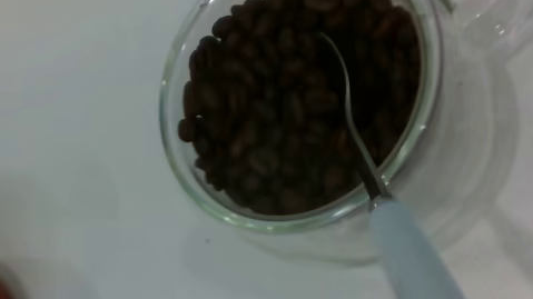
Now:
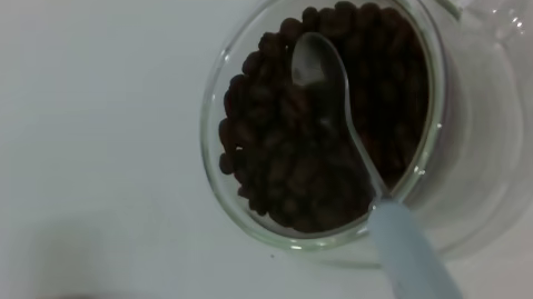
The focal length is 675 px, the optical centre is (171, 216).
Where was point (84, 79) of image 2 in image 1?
[23, 26]
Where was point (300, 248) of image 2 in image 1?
[258, 231]
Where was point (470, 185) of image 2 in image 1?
[422, 191]
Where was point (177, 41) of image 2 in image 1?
[133, 1]
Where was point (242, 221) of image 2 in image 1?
[195, 193]
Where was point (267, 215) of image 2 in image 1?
[223, 191]
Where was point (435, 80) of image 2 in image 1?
[427, 70]
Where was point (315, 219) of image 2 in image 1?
[277, 201]
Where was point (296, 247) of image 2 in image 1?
[253, 229]
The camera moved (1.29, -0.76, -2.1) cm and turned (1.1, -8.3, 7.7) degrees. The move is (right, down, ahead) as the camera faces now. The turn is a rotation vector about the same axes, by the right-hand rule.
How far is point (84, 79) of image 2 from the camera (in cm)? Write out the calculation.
In image 1: (23, 26)
Lens distortion: small
With the camera's turn undone = (23, 26) rotated by (-1.1, 8.3, -7.7) degrees = (101, 59)
Parallax in y = 59 - 79 = -20 px
Pixels from centre = 59 - 216 = -157 px
Depth = (focal length × move down - pixels from centre × move ahead) / parallax = (675 × (-0.76) - (-157) × (-2.1)) / (-20) = (-513 - 329.7) / (-20) = -842.7 / (-20) = 42.1 cm
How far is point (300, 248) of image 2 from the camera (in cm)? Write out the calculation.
In image 1: (258, 231)
Lens distortion: small
With the camera's turn undone = (258, 231) rotated by (-1.1, 8.3, -7.7) degrees = (362, 226)
Parallax in x = 362 - 300 = 62 px
Pixels from centre = 362 - 171 = 191 px
Depth = (focal length × move right - pixels from centre × move ahead) / parallax = (675 × 1.29 - 191 × (-2.1)) / 62 = (870.75 - (-401.1)) / 62 = 1271.85 / 62 = 20.5 cm
